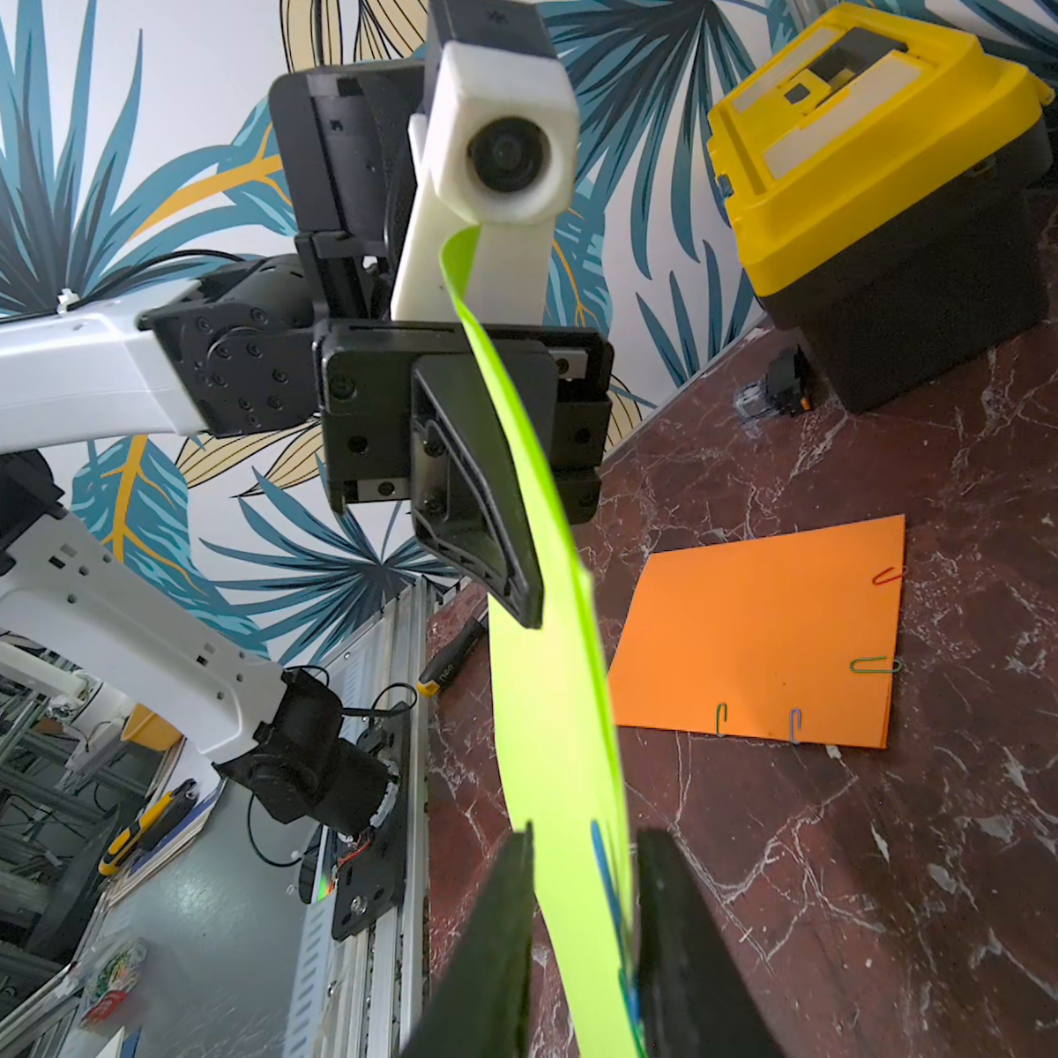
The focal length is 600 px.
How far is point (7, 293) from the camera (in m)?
0.58
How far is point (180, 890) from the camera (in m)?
0.68
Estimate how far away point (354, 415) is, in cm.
19.0
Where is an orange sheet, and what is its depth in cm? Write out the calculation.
Location: (751, 622)
Endpoints: (749, 736), (760, 539)
Size in the image = √((760 − 749)² + (736 − 539)²) = 197 px
Physical size ≈ 14.2 cm
Distance from the camera = focal length × physical size ÷ size in the image = 600 × 14.2 ÷ 197 = 43.2 cm
